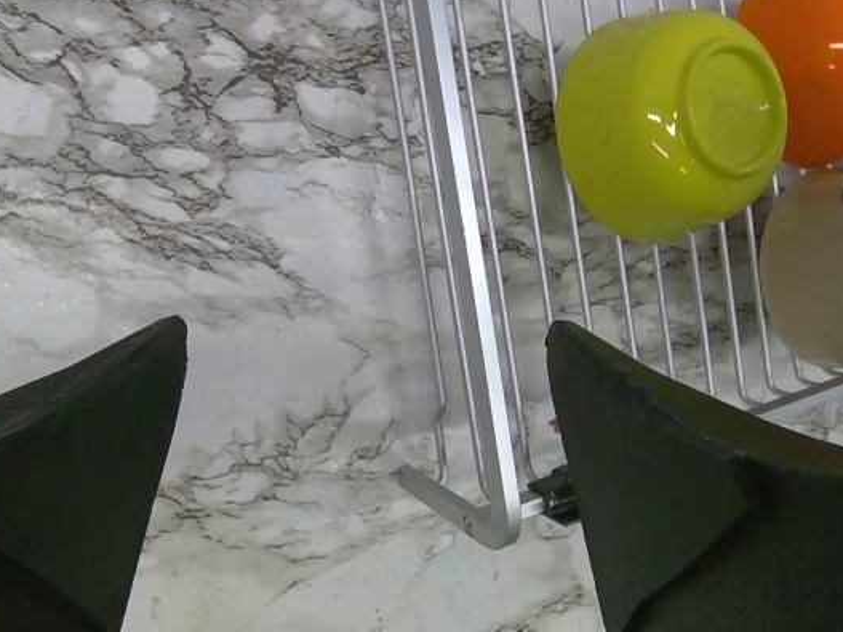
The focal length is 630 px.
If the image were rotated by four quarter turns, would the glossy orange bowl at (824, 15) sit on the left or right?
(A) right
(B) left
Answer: A
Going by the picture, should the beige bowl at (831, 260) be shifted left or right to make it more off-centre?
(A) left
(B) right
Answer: B
